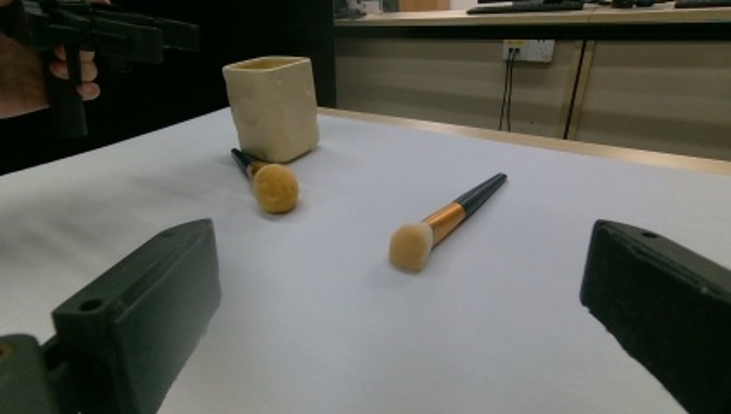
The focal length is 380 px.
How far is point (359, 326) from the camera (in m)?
0.220
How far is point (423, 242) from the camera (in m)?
0.256
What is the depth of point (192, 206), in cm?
36.7
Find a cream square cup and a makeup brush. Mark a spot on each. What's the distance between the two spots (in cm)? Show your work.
Cream square cup: at (269, 83), depth ≈ 39.3 cm
Makeup brush: at (273, 178), depth ≈ 33.3 cm
Difference across the image ≈ 10.6 cm
Depth difference = 39.3 − 33.3 = 6.0 cm
Total distance = √(difference across the image² + depth difference²) = √(10.6² + 6.0²) = 12.2 cm
